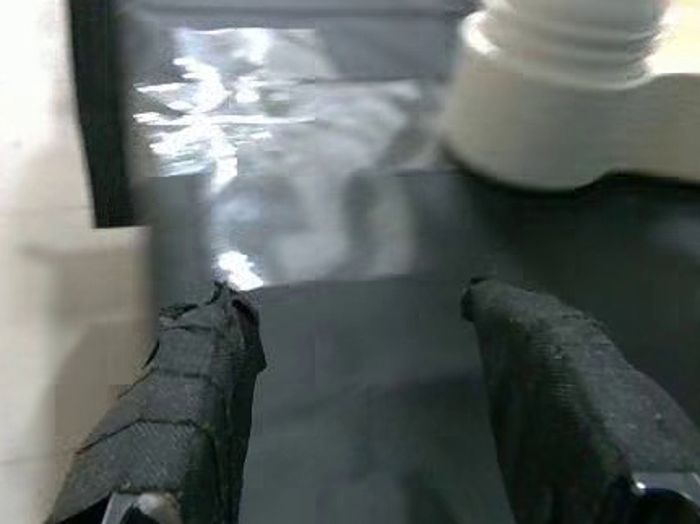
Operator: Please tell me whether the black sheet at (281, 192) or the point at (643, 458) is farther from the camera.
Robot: the black sheet at (281, 192)
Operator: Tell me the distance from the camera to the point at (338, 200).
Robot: 17.6 cm
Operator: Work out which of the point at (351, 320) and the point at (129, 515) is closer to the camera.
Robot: the point at (129, 515)
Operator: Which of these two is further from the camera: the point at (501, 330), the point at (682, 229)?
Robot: the point at (682, 229)
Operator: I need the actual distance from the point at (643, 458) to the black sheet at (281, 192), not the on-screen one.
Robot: 12.6 cm
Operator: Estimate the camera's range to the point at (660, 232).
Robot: 18.5 cm
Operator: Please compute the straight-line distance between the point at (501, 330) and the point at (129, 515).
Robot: 5.5 cm
